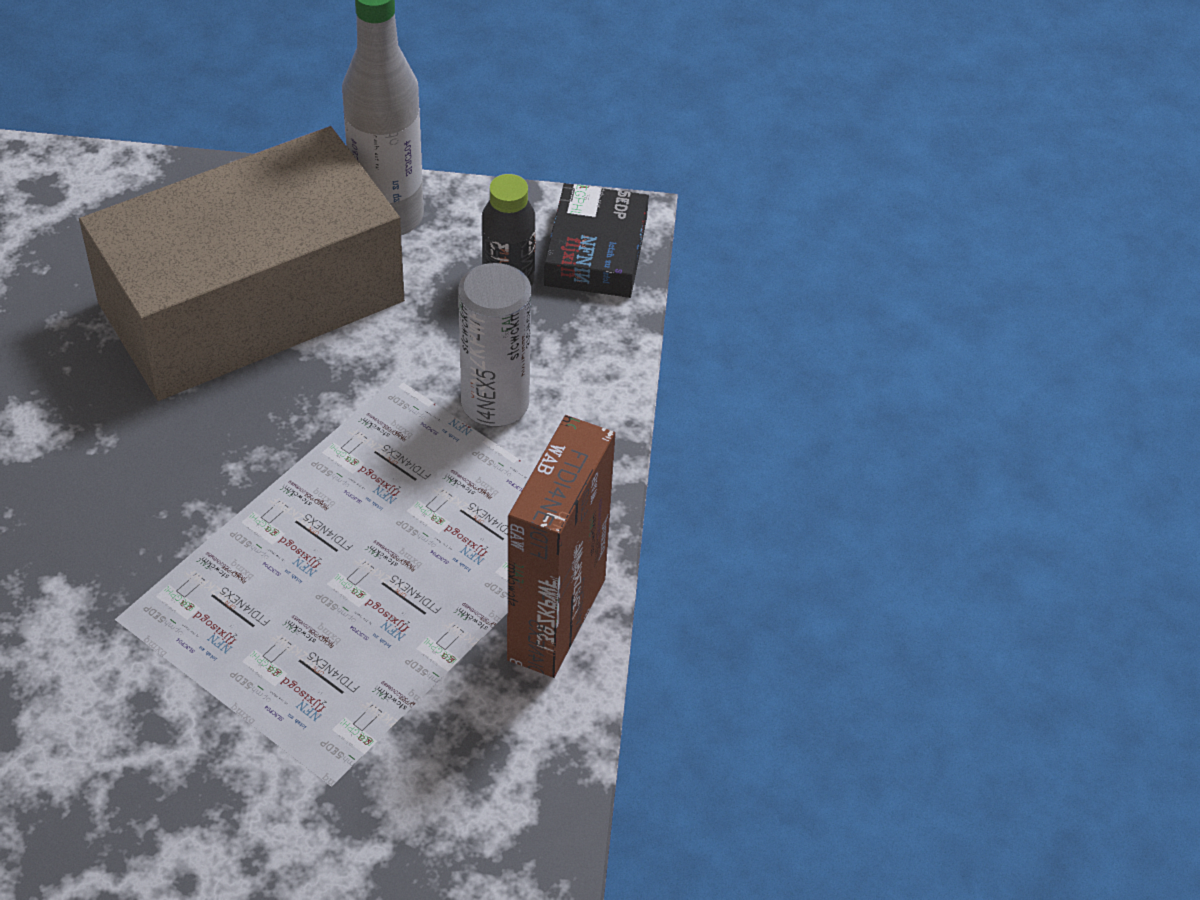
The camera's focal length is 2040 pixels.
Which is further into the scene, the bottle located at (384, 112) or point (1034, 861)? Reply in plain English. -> It's point (1034, 861).
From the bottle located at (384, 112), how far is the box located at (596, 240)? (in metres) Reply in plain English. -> They're about 0.20 m apart.
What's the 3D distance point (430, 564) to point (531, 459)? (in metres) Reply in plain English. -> Somewhere around 0.12 m.
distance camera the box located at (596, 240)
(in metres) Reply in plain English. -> 1.66 m, roughly.
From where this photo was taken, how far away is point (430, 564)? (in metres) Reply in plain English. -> Estimated at 1.49 m.
